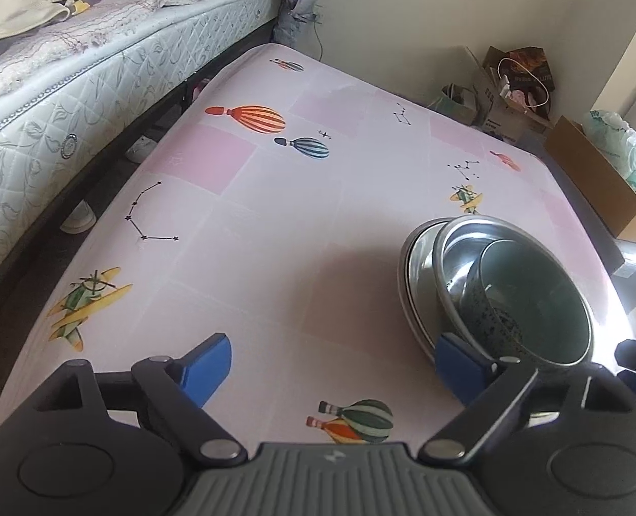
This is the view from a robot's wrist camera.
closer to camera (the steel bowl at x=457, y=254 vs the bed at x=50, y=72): The steel bowl
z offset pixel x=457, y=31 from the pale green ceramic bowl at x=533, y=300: 124.8 cm
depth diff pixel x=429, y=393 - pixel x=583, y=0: -88.5 cm
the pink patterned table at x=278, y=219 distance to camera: 33.0 cm
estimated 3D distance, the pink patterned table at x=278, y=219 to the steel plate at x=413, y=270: 12.5 cm
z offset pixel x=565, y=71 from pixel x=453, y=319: 107.1 cm
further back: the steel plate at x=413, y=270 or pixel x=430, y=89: Pixel x=430, y=89
